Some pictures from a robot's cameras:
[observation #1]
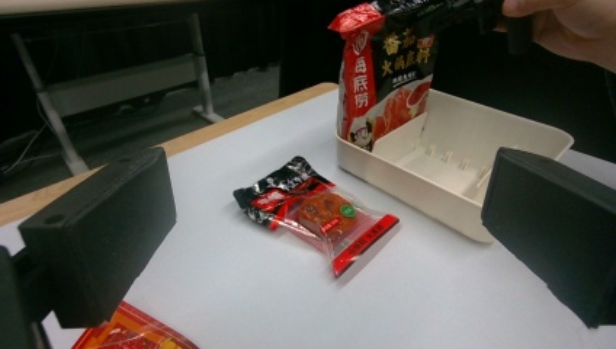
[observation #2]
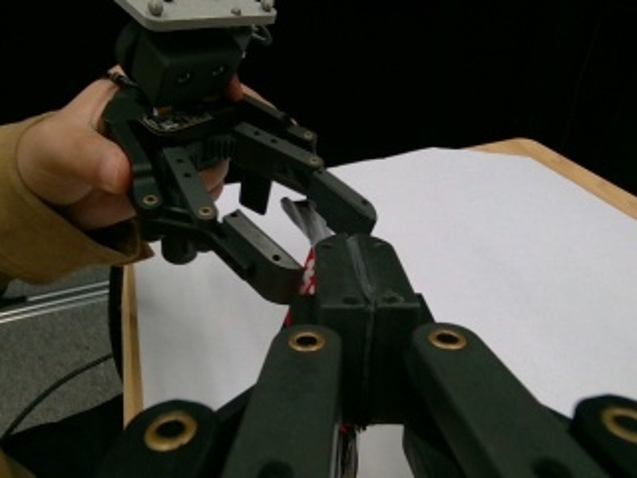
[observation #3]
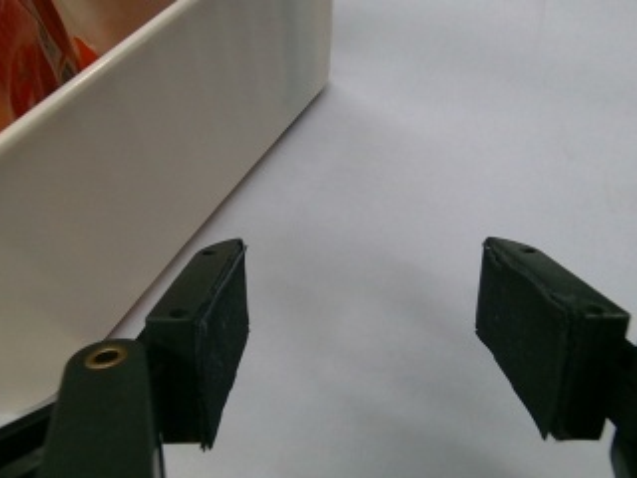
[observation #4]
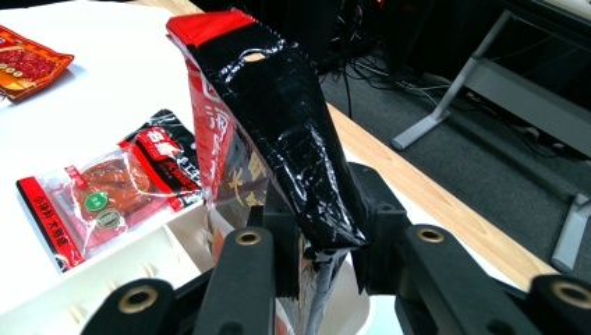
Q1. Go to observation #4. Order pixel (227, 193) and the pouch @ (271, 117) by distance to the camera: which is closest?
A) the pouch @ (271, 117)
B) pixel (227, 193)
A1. A

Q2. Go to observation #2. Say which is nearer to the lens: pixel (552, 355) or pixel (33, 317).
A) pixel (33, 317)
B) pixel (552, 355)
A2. B

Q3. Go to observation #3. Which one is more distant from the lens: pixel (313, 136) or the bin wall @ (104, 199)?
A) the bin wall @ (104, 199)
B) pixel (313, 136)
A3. B

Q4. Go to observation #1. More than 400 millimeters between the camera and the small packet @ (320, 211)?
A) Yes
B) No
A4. B

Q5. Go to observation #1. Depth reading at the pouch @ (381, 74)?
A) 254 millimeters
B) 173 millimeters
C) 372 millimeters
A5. C

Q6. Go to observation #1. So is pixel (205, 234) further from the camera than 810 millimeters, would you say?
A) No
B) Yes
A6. A

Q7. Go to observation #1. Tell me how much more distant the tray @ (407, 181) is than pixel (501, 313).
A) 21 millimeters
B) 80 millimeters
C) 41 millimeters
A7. B

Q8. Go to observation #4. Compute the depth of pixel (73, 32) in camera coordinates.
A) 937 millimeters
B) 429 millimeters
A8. B

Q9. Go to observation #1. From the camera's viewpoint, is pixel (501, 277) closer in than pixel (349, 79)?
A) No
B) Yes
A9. B

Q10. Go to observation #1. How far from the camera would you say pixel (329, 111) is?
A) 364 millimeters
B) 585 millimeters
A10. B

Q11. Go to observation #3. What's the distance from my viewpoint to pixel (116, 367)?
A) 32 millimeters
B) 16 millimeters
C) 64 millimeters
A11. C

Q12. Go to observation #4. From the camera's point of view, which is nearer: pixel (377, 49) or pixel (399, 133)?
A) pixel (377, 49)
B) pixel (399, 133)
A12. B

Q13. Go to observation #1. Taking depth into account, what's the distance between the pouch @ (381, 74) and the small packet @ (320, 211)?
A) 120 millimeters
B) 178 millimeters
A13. B

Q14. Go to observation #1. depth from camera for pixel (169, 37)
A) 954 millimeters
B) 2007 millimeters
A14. B

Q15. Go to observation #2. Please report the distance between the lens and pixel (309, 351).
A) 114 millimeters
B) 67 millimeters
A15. B

